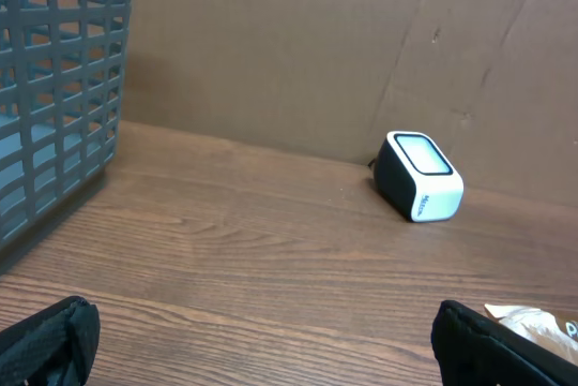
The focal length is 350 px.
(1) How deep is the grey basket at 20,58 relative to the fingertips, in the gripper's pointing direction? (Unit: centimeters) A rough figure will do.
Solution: 17 centimeters
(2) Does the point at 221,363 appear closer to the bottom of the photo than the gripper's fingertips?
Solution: Yes
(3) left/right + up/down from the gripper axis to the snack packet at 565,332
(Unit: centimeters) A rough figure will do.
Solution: Right: 27 centimeters, down: 17 centimeters
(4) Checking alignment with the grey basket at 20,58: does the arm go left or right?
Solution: Left
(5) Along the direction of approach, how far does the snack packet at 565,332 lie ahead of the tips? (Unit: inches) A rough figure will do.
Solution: 6 inches
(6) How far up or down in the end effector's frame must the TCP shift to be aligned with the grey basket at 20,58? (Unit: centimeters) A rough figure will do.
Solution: Up: 5 centimeters
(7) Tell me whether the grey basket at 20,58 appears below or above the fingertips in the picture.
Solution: Above
